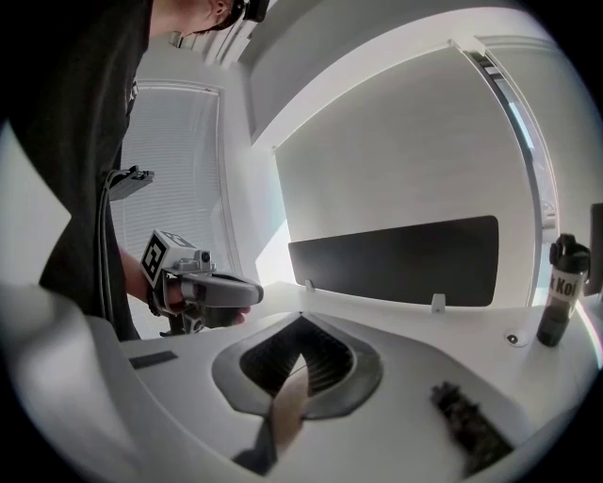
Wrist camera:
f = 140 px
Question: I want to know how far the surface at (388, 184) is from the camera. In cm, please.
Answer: I'd estimate 50.7 cm.

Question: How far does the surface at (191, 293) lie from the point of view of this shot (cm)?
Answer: Somewhere near 15.0 cm.

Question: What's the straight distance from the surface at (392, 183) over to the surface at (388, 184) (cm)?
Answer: Best guess: 1.6 cm.

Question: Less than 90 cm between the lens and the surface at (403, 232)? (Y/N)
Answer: Y

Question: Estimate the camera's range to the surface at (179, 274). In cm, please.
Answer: The surface at (179, 274) sits about 15.5 cm away.

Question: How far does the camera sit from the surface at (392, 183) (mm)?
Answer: 496 mm from the camera.

